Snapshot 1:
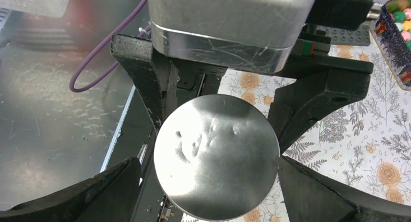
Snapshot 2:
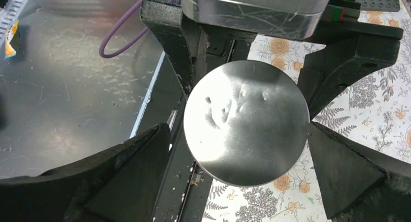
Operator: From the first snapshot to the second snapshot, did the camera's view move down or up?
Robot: down
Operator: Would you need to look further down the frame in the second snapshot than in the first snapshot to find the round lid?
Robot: no
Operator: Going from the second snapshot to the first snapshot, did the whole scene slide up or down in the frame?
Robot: down
